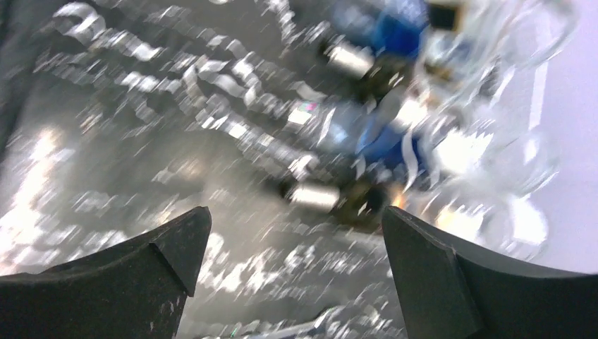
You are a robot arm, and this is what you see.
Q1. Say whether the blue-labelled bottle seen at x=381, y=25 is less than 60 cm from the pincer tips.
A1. yes

